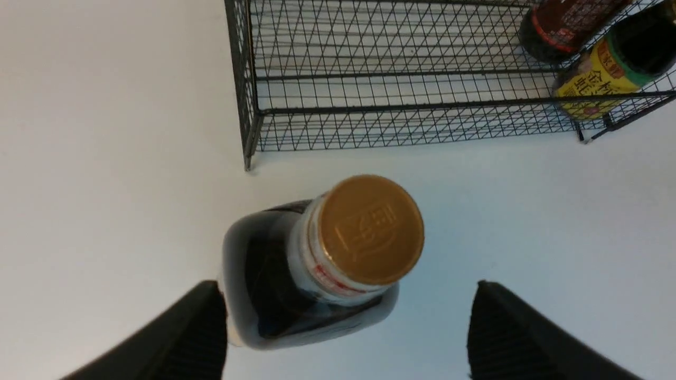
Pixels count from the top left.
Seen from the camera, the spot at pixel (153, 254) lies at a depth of thirty-six centimetres.
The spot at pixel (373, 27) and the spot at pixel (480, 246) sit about twenty-five centimetres from each other.
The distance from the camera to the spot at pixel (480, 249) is forty-four centimetres.
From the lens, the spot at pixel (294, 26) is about forty-six centimetres away.
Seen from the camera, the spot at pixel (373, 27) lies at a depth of forty-nine centimetres.
